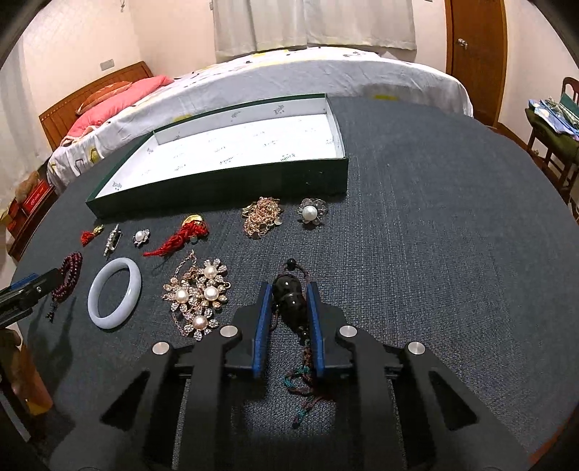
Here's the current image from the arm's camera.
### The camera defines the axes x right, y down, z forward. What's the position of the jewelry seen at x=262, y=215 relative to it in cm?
-2.1, -1.4, 17.2

